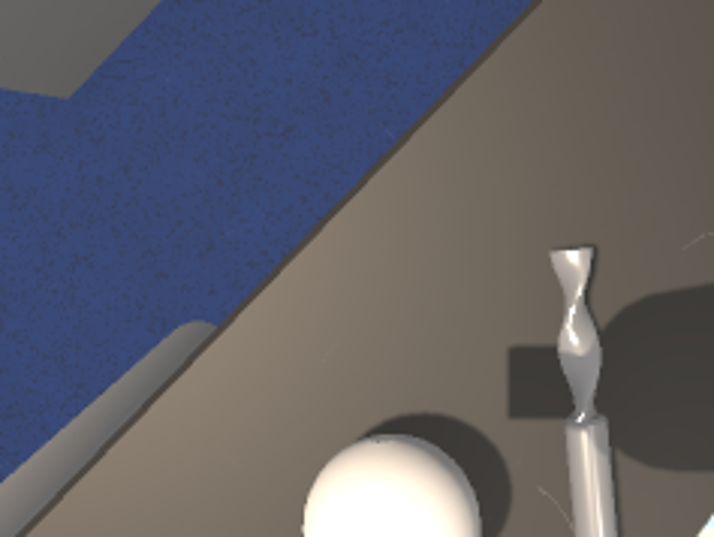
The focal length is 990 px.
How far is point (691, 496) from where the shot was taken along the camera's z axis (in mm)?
293

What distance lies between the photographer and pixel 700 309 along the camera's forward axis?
0.940ft

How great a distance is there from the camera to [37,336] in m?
1.233

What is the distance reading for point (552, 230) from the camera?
0.285m
